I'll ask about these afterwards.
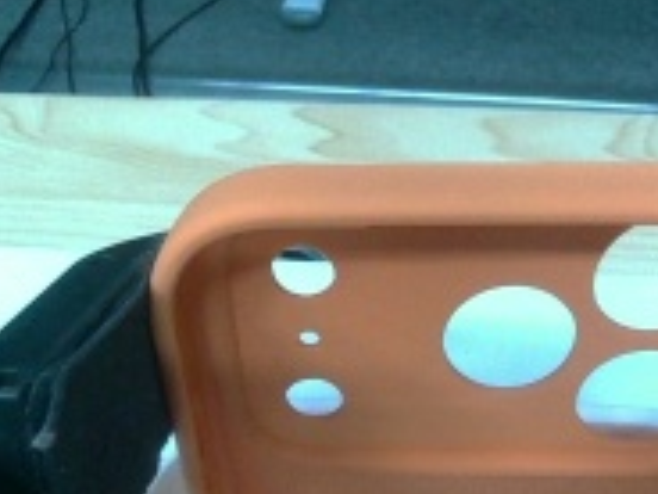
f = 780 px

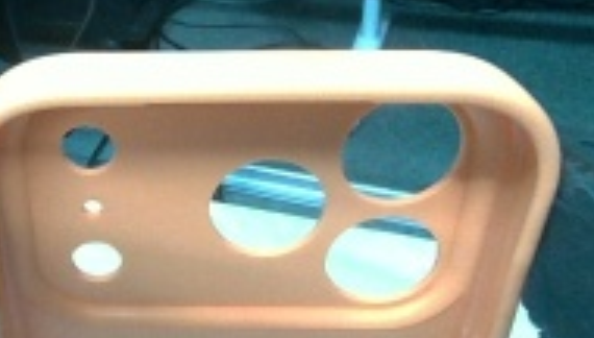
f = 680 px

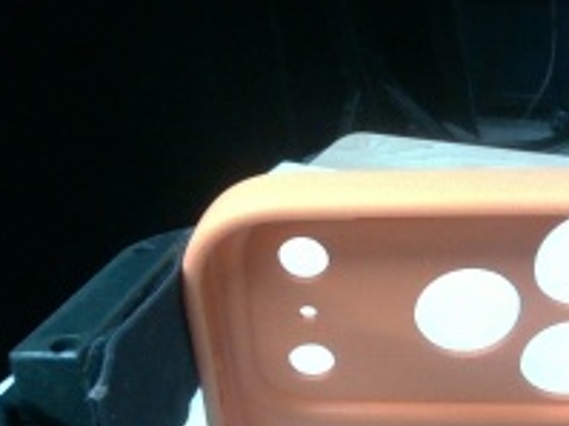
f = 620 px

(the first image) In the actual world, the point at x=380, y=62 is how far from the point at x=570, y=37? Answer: 0.32 m
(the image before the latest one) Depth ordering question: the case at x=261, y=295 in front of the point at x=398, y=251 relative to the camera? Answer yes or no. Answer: Yes
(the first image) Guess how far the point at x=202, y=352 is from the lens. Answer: 0.09 m
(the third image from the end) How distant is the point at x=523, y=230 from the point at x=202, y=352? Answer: 0.04 m
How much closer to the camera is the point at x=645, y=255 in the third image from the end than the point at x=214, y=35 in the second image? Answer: 1.55 m
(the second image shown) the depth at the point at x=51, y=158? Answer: 0.09 m
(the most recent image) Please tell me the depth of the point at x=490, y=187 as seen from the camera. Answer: 0.08 m
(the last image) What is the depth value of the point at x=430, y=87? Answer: 1.58 m
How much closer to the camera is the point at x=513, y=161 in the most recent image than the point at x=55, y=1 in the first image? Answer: 0.93 m
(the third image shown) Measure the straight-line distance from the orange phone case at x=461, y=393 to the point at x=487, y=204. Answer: 0.03 m
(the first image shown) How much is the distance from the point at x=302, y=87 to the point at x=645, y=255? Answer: 1.05 m
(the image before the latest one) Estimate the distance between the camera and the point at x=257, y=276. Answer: 0.10 m
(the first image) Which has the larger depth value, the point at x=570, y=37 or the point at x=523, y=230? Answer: The point at x=570, y=37
